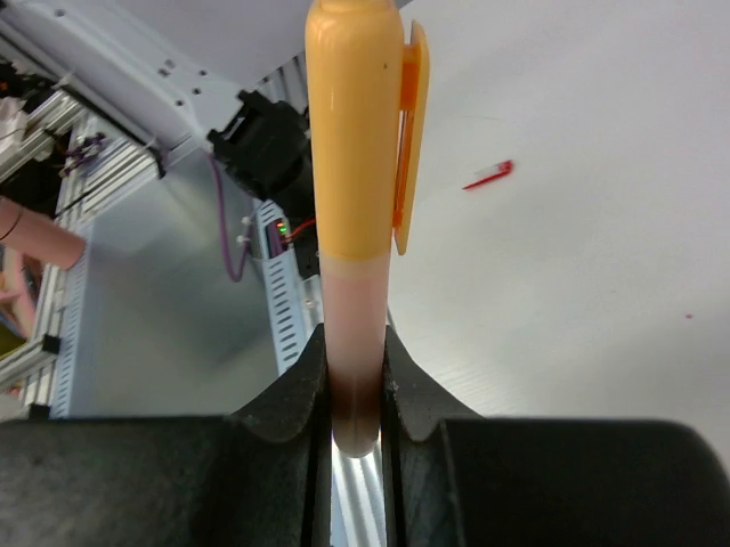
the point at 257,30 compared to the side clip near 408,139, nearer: the side clip near 408,139
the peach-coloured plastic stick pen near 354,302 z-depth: 91 millimetres
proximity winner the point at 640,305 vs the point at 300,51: the point at 640,305
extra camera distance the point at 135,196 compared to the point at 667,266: 427 millimetres
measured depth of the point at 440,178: 460 millimetres
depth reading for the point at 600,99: 409 millimetres
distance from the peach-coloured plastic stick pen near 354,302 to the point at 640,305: 310 millimetres
